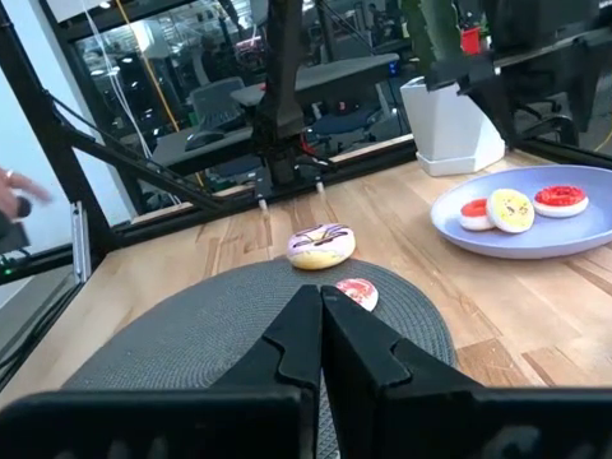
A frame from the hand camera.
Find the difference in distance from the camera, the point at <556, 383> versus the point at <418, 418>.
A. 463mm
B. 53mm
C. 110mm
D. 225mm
D.
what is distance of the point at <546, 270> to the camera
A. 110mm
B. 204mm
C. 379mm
C.
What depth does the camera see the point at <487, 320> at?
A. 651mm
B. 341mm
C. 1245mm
B.
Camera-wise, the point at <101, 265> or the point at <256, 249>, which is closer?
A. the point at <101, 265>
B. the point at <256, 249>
B.
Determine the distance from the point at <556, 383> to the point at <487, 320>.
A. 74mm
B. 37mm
A.
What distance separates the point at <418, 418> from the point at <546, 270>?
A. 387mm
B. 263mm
A.
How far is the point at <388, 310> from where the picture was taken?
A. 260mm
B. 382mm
B.
